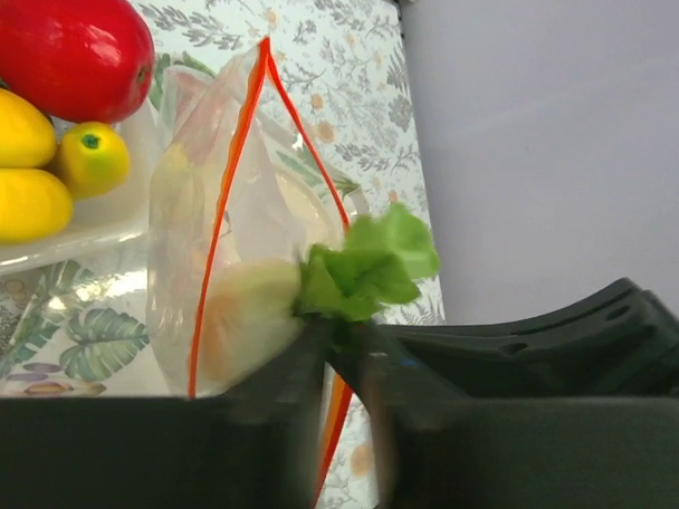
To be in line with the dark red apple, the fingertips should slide 13 cm to the left.
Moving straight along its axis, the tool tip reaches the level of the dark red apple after 13 cm.
